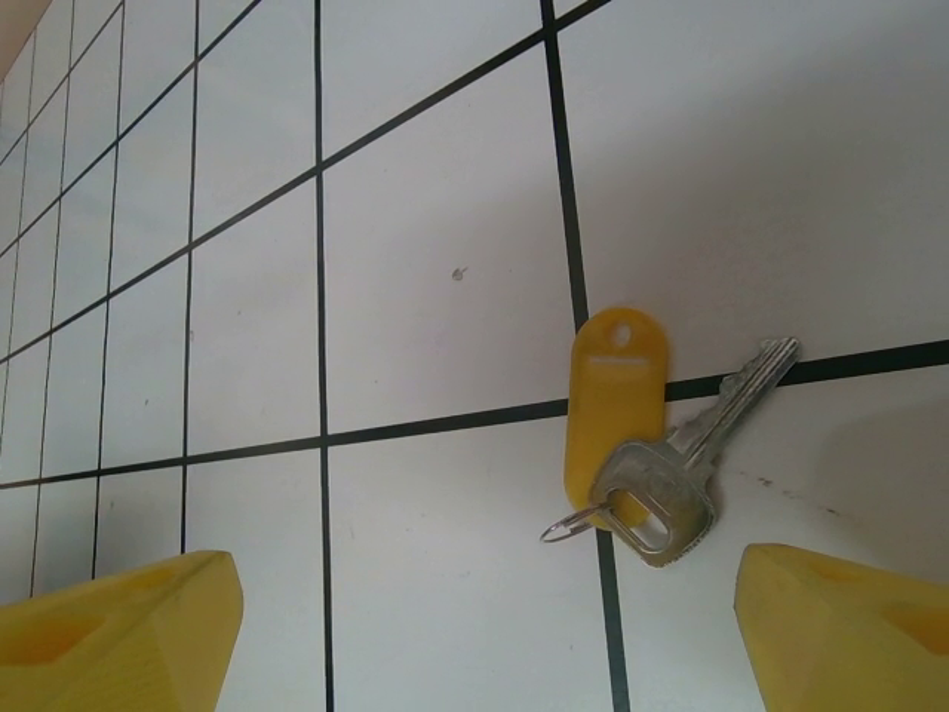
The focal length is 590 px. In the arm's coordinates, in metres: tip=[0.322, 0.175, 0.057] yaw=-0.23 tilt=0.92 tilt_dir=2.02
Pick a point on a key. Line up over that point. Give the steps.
Key: pixel (663, 475)
Spot straight below the gripper: (619, 550)
Error right in the image ≈ 0.013 m
Error up in the image ≈ 0.015 m
Image right, in the arm's axes = (cos(yaw), sin(yaw)) = (cos(-0.23), sin(-0.23)) = (0.974, -0.228)
Image up, in the arm's axes = (-sin(yaw), cos(yaw)) = (0.228, 0.974)
Move = error right · image right + error up · image up = 0.013 · (0.974, -0.228) + 0.015 · (0.228, 0.974) = (0.016, 0.012) m
Goal = tip + move = (0.322, 0.175) + (0.016, 0.012) = (0.338, 0.187) m
Distance to move = √(0.016² + 0.012²) = 0.02000 m
Lined up already (within 0.02 m)? 0.02000 ≥ 0.02, so no
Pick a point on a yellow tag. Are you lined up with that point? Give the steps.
Yellow tag: pixel (620, 349)
Spot straight below the gripper: (619, 550)
Error right in the image ≈ 0.005 m
Error up in the image ≈ 0.043 m
Image right, in the arm's axes = (cos(yaw), sin(yaw)) = (cos(-0.23), sin(-0.23)) = (0.974, -0.228)
Image up, in the arm's axes = (-sin(yaw), cos(yaw)) = (0.228, 0.974)
Move = error right · image right + error up · image up = 0.005 · (0.974, -0.228) + 0.043 · (0.228, 0.974) = (0.015, 0.041) m
Goal = tip + move = (0.322, 0.175) + (0.015, 0.041) = (0.337, 0.216) m
Distance to move = √(0.015² + 0.041²) = 0.044 m
Lined up (within 0.02 m)? 0.044 ≥ 0.02, so no
